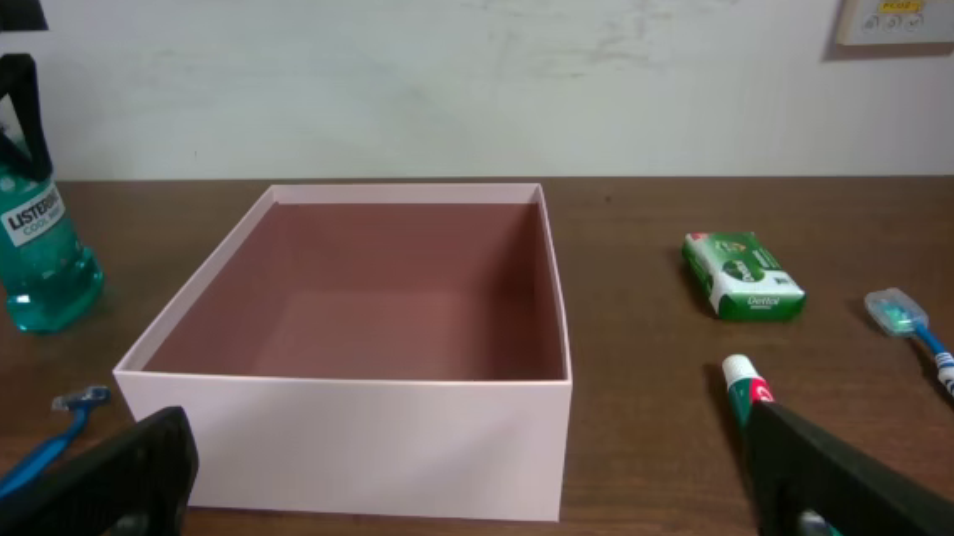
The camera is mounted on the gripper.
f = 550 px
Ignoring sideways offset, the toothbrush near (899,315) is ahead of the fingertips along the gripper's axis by 24.1 cm.
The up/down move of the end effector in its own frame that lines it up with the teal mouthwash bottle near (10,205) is 6.1 cm down.
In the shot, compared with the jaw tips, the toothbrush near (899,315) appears higher.
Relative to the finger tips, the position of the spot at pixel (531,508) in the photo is lower.
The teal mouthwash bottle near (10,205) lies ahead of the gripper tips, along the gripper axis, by 26.6 cm.
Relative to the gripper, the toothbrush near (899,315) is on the right.
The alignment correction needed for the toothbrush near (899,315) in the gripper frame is 30.0 cm right and 12.9 cm down.
